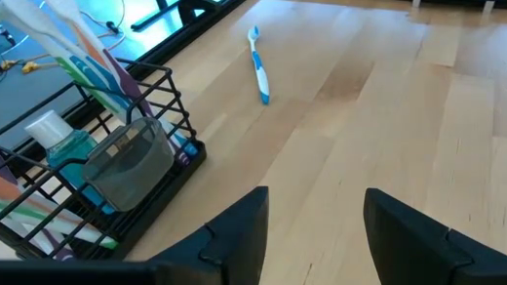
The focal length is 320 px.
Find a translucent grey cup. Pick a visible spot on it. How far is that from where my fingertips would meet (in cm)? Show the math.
Where the fingertips would meet: pixel (315, 200), depth ~ 11.0 cm
Translucent grey cup: pixel (128, 166), depth ~ 21.7 cm
Forward = object depth - fingertip depth = 21.7 - 11.0 = 10.7 cm
Right of the fingertips ~ -12.0 cm
Down from the fingertips ~ -0.5 cm
Distance = sqrt(forward**2 + right**2 + down**2) = sqrt(10.7**2 + (-12.0)**2 + (-0.5)**2) = 16.1 cm
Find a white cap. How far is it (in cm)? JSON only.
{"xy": [48, 127], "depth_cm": 22.9}
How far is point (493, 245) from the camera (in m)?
0.234
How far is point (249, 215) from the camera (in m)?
0.081
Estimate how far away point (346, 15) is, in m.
0.526
